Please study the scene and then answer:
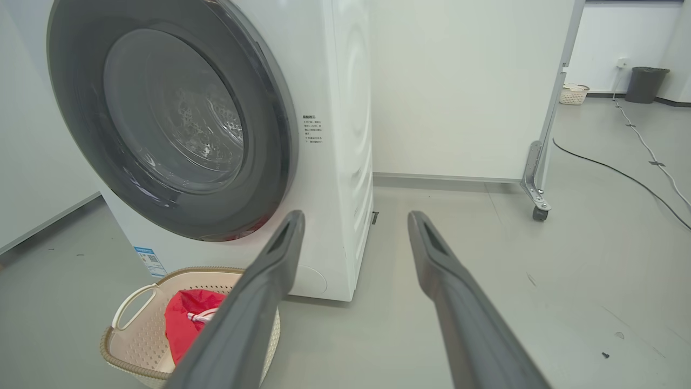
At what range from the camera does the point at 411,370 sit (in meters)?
0.536

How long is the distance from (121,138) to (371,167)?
661 millimetres

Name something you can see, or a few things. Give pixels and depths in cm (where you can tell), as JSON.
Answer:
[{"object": "wheeled white frame leg", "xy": [537, 184], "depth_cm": 102.0}, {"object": "white washing machine", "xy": [351, 135]}, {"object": "small basket", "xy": [574, 94], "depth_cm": 221.3}, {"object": "dark bin", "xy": [645, 83]}, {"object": "red clothes", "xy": [186, 321], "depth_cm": 49.9}, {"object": "cream basket", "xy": [140, 341], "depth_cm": 51.2}]

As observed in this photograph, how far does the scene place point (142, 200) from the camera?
1.835 ft

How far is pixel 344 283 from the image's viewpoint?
2.037ft

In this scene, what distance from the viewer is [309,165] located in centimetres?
46.7

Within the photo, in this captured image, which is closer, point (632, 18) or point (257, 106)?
point (257, 106)

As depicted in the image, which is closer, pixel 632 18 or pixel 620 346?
pixel 620 346

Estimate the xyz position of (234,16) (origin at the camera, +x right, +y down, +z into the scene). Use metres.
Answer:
(-0.140, -0.244, 0.333)

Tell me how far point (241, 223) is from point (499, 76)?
2.914 ft

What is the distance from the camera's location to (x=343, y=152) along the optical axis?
47.1 cm

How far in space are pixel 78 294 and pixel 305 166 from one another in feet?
2.782

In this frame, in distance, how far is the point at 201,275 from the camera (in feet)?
2.007

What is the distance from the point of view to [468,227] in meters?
0.929

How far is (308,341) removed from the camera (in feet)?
1.982

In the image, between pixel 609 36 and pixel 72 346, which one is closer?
pixel 72 346

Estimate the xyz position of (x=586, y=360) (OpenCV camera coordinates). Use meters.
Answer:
(0.499, 0.312, 0.522)

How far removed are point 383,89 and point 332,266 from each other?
2.199 feet
